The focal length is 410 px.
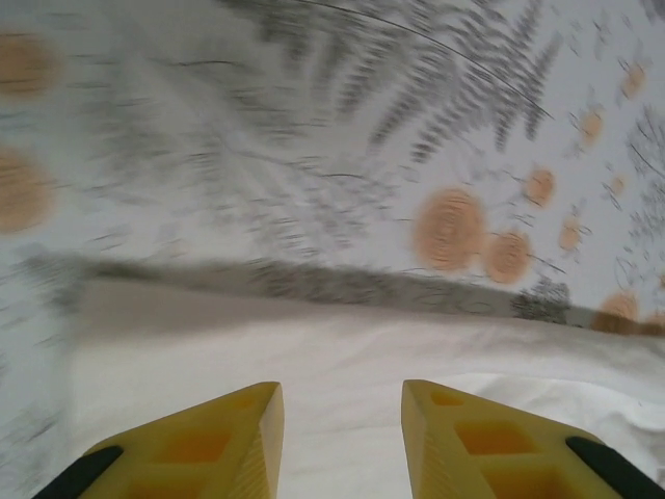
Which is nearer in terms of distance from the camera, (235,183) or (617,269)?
(235,183)

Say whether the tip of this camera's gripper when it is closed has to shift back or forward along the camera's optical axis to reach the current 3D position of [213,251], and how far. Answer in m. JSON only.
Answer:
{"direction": "forward", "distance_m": 0.062}

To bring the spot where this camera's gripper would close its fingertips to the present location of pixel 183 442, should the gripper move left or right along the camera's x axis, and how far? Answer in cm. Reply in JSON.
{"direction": "left", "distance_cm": 2.9}

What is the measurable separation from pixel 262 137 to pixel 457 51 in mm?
93

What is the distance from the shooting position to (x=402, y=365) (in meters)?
0.201

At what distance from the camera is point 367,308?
0.611ft

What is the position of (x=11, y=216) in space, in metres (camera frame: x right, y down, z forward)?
(-0.106, -0.011, 0.131)

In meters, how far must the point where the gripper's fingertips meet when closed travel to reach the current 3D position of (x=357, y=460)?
0.134

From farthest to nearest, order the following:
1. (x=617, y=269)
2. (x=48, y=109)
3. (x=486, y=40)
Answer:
(x=617, y=269) → (x=486, y=40) → (x=48, y=109)

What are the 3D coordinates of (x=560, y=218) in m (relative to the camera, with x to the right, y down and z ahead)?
(0.121, -0.017, 0.216)

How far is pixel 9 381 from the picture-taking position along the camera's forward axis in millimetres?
142

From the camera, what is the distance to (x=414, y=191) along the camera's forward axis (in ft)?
0.594

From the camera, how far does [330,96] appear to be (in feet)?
0.518

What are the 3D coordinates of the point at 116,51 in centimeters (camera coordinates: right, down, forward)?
(-7.1, -6.5, 13.0)

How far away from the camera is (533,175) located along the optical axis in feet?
0.666

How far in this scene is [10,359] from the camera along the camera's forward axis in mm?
140

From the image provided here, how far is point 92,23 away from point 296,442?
184mm

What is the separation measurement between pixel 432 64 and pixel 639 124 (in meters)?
0.137

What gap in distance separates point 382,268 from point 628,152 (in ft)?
0.523

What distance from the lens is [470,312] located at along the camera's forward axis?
20.9 cm

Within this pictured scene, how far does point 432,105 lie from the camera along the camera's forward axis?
0.573 feet

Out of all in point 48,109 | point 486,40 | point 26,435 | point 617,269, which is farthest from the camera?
point 617,269

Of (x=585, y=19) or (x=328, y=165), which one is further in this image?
(x=585, y=19)

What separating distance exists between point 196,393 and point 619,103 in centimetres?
25.3

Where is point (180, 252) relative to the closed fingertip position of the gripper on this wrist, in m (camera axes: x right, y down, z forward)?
(-0.060, -0.034, 0.058)

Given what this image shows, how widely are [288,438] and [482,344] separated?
0.112 metres
